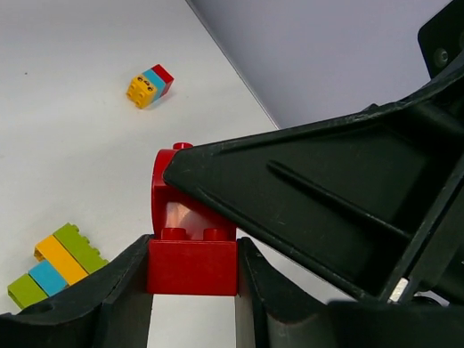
Suppose the orange-yellow brick at [50, 250] and a cup placed at the exact middle of the image trade positions. Which way does the orange-yellow brick at [50, 250] travel, left or right?
=> right
If the orange-yellow brick at [50, 250] had been mistakenly moved to exactly where the yellow brick at [141, 92] is, which way would it need to go back in the image, left or right?
=> left
To make the centring error on the yellow brick at [141, 92] worse, should the camera be rotated left or right?
=> right
